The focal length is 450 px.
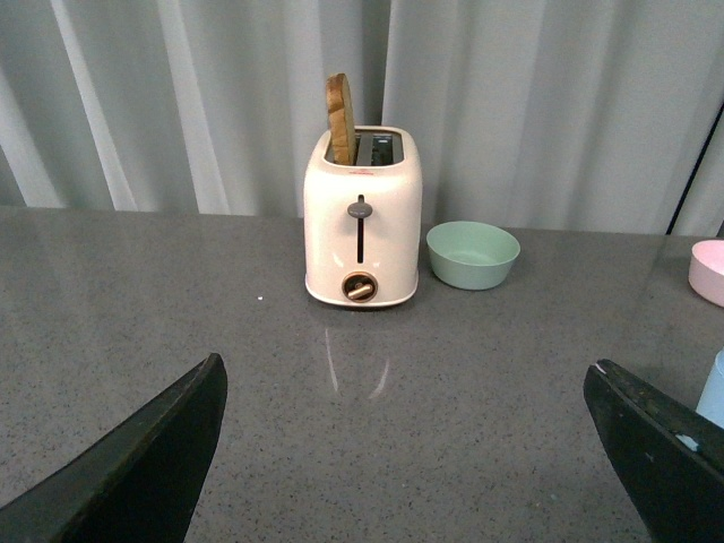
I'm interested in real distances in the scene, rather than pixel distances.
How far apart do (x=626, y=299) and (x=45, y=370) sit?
665 mm

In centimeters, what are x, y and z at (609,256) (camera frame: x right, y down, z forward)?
(36.8, -3.2, 66.7)

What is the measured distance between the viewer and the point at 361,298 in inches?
19.63

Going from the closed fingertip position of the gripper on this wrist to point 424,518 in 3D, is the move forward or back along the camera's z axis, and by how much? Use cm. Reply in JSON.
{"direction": "forward", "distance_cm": 22.0}

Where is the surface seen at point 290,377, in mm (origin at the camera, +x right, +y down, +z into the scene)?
(-70, 97, 441)

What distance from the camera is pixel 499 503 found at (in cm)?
33.2

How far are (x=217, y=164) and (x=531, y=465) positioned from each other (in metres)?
0.59

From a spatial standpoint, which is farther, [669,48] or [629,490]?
[669,48]

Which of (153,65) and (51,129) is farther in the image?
(51,129)

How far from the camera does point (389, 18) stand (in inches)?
23.01

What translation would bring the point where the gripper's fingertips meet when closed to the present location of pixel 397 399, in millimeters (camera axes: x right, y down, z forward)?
(25, 92, 317)

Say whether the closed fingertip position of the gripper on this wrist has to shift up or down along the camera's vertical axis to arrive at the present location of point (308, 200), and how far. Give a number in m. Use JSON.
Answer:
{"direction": "up", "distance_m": 0.101}

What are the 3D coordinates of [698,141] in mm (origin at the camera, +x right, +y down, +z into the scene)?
(488, -196, 647)

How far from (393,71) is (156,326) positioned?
1.435 ft

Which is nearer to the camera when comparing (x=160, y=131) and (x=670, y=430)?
(x=670, y=430)

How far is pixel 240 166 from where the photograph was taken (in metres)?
0.72

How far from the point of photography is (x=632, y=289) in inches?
23.22

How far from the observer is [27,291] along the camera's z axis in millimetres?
568

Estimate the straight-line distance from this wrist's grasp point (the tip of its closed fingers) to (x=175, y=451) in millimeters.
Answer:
48

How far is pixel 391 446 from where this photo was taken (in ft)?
1.23

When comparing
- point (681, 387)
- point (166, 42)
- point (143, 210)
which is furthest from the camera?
point (143, 210)

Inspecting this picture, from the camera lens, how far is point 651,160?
2.179 feet

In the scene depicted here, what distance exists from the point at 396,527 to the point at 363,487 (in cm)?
3.9

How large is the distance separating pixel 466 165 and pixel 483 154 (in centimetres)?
3.0

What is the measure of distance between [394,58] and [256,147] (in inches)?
10.20

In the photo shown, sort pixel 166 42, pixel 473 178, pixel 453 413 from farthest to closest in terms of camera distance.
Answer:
pixel 473 178
pixel 166 42
pixel 453 413

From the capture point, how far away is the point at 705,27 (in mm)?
570
